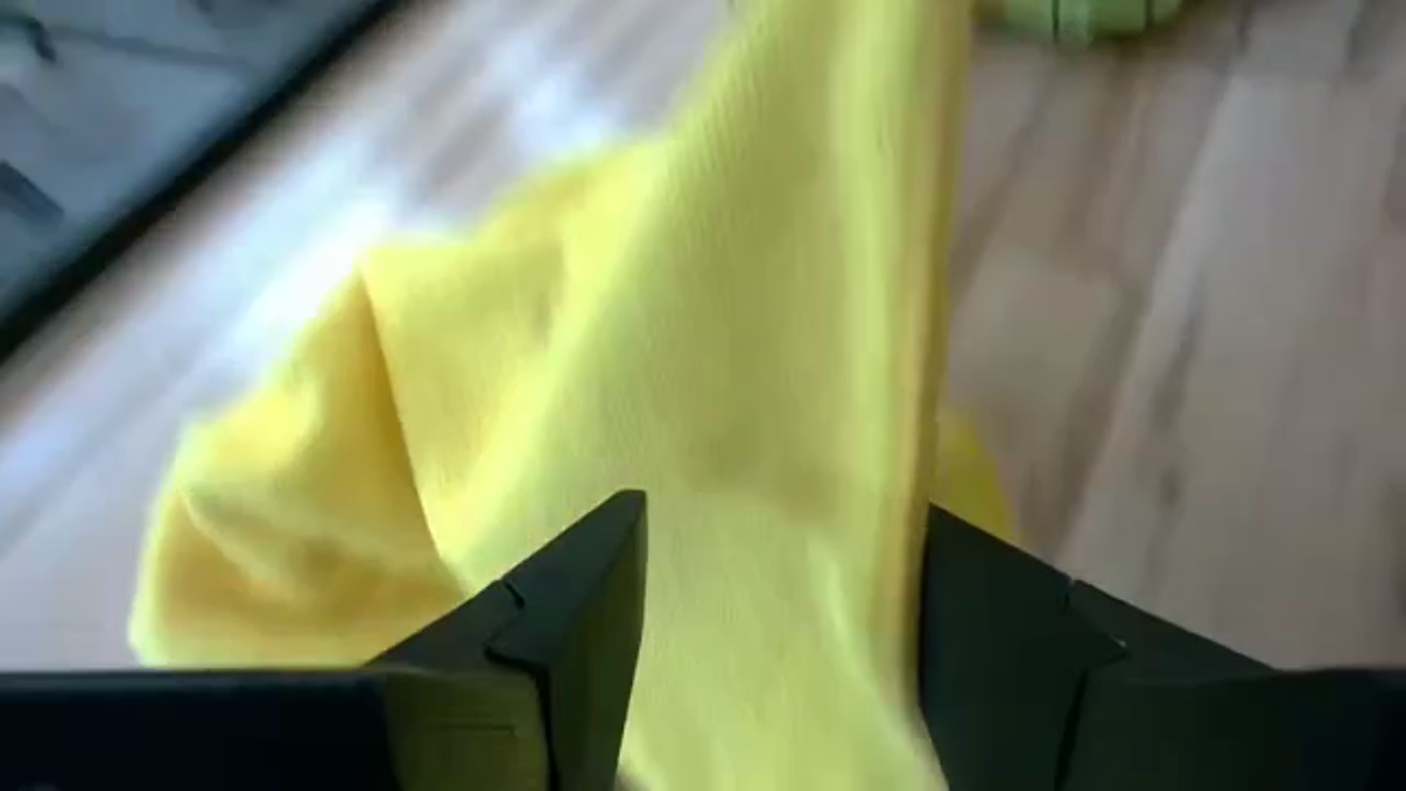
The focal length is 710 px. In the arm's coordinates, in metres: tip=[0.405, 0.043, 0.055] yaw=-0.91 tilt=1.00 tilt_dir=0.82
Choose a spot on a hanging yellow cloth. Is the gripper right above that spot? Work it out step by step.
Hanging yellow cloth: at (748, 440)
Where the gripper would land: (823, 652)
Gap right in the picture ≈ -0.007 m
Gap up in the picture ≈ 0.028 m
Picture right, in the arm's axes = (cos(yaw), sin(yaw)) = (cos(-0.91), sin(-0.91)) = (0.614, -0.790)
Picture up, in the arm's axes = (-sin(yaw), cos(yaw)) = (0.790, 0.614)
Move = gap right · picture right + gap up · picture up = -0.007 · (0.614, -0.790) + 0.028 · (0.790, 0.614) = (0.018, 0.023) m
Target = tip + move = (0.405, 0.043) + (0.018, 0.023) = (0.423, 0.066) m
Distance to move = √(0.018² + 0.023²) = 0.029 m
Lined up (within 0.02 m)? 0.029 ≥ 0.02, so no
